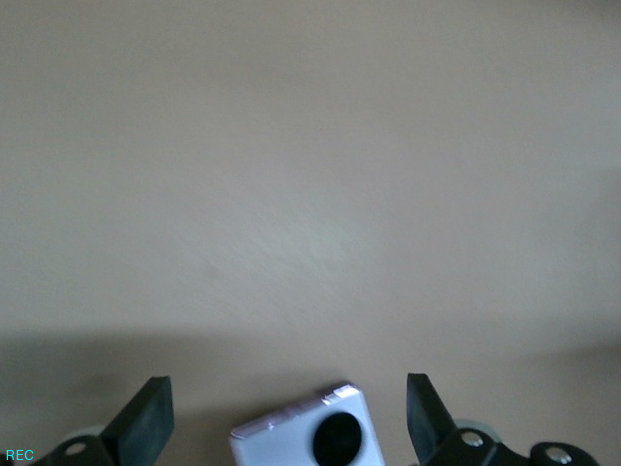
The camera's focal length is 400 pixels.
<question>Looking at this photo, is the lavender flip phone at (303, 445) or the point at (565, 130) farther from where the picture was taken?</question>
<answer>the point at (565, 130)</answer>
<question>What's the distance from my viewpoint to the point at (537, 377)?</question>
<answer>27.5 centimetres</answer>
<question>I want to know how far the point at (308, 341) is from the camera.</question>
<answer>23.8 centimetres</answer>
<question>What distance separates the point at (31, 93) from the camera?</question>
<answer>22.0 centimetres</answer>
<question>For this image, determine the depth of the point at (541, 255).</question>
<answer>29.2 centimetres</answer>
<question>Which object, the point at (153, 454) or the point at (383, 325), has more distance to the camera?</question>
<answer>the point at (383, 325)</answer>
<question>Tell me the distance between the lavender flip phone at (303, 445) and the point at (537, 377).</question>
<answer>17.4 centimetres</answer>
